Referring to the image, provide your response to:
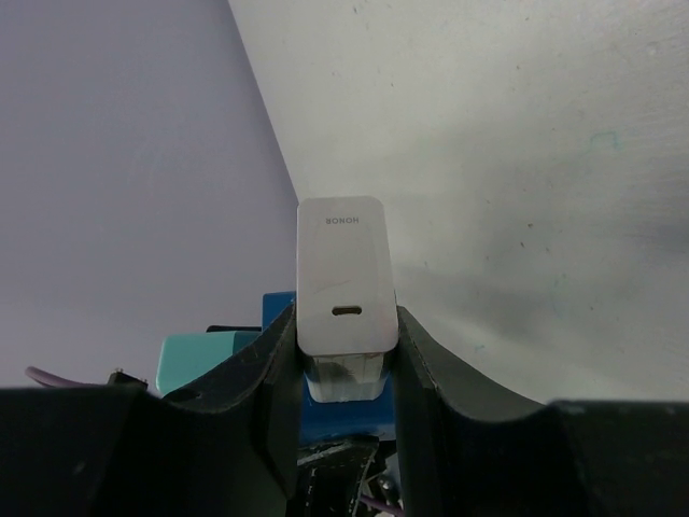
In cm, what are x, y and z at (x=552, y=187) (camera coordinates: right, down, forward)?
(9.7, -3.8, 20.5)

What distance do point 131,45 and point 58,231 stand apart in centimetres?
28.1

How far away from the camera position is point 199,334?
19.2 centimetres

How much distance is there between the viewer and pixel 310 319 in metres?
0.12

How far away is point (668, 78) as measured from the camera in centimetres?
14.3

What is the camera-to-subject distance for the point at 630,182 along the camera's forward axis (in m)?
0.17

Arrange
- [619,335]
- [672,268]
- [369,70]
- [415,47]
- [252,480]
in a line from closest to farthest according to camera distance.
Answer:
[252,480] → [672,268] → [619,335] → [415,47] → [369,70]

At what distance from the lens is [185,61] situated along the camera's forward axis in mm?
619

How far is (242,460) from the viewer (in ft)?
0.21

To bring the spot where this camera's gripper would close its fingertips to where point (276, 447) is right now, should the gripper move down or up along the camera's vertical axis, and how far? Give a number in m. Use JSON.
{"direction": "down", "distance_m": 0.021}

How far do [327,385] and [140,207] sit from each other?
584mm

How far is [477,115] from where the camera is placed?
23.4 cm

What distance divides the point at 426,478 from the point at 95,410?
0.06 m

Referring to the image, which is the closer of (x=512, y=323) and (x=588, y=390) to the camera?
(x=588, y=390)

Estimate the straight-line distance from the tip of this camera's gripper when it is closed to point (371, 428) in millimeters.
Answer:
56

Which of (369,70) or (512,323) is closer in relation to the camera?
(512,323)

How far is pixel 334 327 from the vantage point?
0.12 m

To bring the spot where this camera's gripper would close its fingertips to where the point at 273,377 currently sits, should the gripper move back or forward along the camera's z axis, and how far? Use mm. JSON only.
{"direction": "back", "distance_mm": 62}

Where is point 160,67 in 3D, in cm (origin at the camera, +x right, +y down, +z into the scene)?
(-27.9, -28.7, 60.8)

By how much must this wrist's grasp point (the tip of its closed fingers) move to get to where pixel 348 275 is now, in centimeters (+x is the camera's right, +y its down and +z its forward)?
(0.0, -1.5, -2.0)

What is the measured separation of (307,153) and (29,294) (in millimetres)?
438

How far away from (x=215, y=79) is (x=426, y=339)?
64.8 cm

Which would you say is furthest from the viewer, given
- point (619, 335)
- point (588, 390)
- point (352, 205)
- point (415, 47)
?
point (415, 47)

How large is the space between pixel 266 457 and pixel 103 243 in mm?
636

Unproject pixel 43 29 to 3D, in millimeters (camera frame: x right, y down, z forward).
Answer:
(-409, -311, 554)

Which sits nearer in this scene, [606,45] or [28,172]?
[606,45]

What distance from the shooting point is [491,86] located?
8.49 inches
